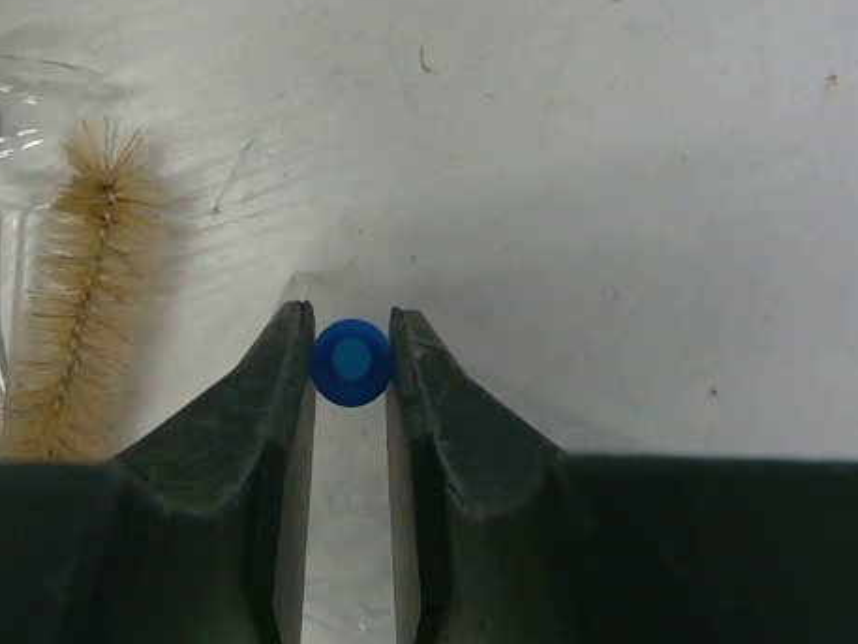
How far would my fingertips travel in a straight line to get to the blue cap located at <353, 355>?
roughly 26 mm
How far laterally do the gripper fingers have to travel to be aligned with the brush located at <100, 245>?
left 60 mm
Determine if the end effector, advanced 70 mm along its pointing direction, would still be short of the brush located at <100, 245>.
no
